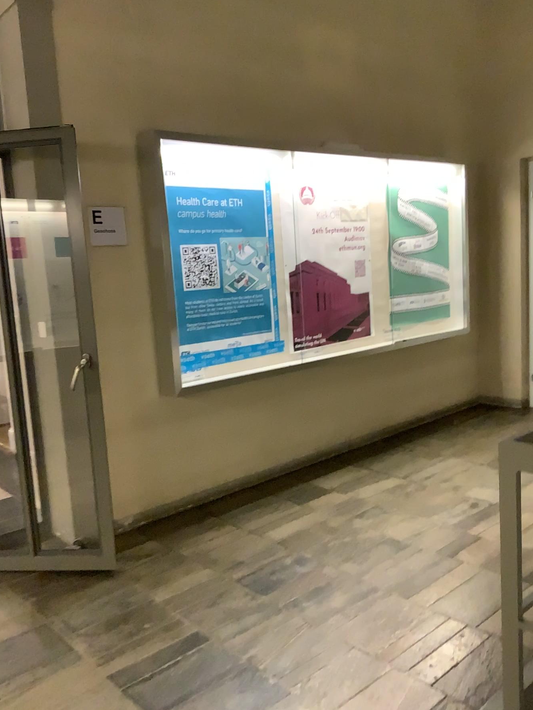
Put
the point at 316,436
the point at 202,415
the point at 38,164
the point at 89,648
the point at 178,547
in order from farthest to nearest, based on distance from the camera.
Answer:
1. the point at 316,436
2. the point at 202,415
3. the point at 178,547
4. the point at 38,164
5. the point at 89,648

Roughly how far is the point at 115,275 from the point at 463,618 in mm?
2417

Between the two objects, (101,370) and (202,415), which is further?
(202,415)

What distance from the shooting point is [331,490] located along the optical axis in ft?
13.5

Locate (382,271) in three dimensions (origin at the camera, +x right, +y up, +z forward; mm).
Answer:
(908, 652, 4983)

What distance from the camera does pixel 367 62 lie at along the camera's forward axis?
15.5 feet

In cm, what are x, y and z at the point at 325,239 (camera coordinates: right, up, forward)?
(42, 83, 455)

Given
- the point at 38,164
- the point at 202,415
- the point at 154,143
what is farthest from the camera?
the point at 202,415

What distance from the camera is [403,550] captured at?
3186 millimetres

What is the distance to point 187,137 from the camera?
12.3 ft

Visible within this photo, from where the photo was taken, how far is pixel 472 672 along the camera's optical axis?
2.24 metres

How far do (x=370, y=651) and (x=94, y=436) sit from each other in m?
1.55

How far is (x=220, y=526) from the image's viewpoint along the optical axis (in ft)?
11.9

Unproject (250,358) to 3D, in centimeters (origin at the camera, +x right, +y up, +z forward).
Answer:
(-10, -2, 416)

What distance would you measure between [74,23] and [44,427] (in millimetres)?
2138

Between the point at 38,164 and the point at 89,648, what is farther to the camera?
the point at 38,164

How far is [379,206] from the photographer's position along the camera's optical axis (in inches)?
193

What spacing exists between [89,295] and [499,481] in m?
2.03

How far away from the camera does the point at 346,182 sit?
463cm

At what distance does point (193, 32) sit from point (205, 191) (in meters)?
0.93

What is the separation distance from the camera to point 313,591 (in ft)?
9.33

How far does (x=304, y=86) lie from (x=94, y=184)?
1.79 m

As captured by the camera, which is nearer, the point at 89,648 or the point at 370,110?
the point at 89,648
